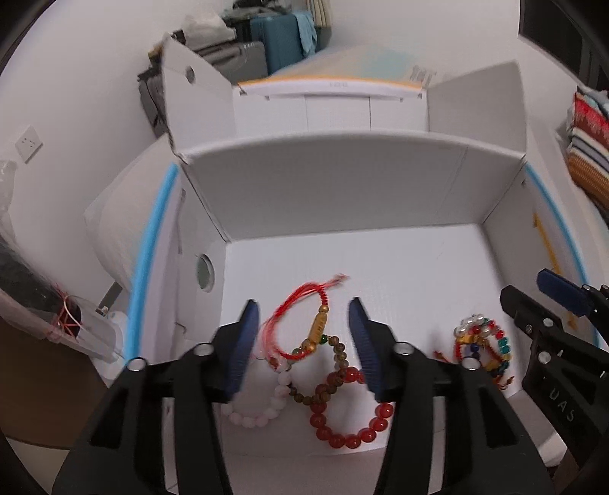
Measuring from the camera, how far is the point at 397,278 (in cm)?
21.8

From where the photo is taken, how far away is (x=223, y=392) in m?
0.063

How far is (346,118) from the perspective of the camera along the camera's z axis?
336mm

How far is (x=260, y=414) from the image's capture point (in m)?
0.161

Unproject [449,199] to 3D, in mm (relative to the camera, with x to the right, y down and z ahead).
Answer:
(153, -53, 206)

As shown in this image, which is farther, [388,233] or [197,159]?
[388,233]

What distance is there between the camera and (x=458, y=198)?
20.4 centimetres

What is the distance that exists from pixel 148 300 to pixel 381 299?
18.9 cm

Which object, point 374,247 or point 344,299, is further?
point 374,247

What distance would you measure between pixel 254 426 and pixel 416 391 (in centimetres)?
16.6

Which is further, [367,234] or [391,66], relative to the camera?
[391,66]

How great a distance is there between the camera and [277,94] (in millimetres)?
315

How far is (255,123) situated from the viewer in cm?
33.4

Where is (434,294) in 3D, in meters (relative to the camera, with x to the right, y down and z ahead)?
(0.131, 0.045, 0.205)

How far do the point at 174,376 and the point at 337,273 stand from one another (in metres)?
0.182

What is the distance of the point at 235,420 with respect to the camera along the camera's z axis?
15.7cm

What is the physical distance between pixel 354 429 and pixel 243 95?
1.494 feet

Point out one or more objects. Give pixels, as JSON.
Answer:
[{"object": "red cord bracelet", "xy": [305, 324]}]
